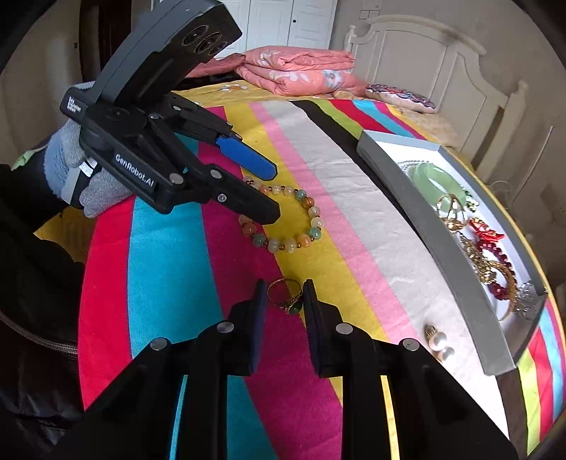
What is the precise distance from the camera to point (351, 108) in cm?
39.2

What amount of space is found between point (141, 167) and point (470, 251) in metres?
0.257

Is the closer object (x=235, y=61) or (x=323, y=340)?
(x=323, y=340)

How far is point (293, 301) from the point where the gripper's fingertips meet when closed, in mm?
7

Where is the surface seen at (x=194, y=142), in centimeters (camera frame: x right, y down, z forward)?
(-11.3, -11.5, 24.0)

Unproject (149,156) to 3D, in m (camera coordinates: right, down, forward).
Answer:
(-0.066, -0.038, 0.088)

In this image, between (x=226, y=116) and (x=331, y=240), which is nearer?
(x=331, y=240)

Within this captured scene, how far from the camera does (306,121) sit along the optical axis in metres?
0.304

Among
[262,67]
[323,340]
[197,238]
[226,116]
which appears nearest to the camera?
[323,340]

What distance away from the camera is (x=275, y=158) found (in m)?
0.225

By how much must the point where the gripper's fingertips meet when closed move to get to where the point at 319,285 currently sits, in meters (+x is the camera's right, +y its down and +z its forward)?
(0.022, -0.003, 0.007)

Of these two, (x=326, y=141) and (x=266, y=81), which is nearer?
(x=326, y=141)

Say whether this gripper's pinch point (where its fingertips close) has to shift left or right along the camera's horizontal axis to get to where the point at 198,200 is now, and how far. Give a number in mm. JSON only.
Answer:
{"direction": "left", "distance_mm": 46}

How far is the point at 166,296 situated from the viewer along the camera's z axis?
12.1 cm

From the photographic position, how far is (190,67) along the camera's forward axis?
110 millimetres

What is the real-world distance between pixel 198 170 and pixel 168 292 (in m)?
0.079

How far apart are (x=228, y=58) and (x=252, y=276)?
1436 mm

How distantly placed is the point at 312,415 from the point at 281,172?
0.201 meters

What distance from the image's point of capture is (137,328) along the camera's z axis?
0.340 feet

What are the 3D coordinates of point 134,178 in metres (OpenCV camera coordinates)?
(-0.072, -0.027, 0.085)

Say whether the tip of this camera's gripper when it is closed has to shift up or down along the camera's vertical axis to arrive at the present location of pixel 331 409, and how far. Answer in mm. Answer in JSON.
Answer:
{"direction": "down", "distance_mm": 58}

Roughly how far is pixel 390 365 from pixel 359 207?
0.149m

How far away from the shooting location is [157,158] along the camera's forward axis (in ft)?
0.291

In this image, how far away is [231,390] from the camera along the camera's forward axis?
0.091 metres

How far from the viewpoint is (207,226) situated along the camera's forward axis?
6.26 inches

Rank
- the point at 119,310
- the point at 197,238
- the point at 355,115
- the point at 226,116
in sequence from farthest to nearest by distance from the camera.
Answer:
1. the point at 355,115
2. the point at 226,116
3. the point at 197,238
4. the point at 119,310

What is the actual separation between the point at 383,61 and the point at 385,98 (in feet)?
2.268
